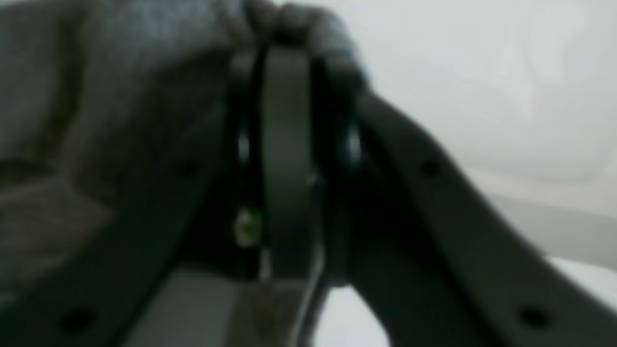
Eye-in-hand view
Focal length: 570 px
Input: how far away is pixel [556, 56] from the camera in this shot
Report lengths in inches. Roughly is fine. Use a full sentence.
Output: Pixel [556, 56] is at a depth of 23 in.
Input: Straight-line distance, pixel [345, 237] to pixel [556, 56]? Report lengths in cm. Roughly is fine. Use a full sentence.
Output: In the real scene, pixel [345, 237] and pixel [556, 56] are separated by 55 cm, point to point.
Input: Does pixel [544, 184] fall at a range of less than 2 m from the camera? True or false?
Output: true
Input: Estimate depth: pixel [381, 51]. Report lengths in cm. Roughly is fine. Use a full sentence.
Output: The camera is separated from pixel [381, 51] by 61 cm.
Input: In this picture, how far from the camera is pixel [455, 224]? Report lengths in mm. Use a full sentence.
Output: Along the camera's viewing axis, pixel [455, 224] is 74 mm out.
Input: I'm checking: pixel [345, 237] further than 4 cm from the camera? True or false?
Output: true
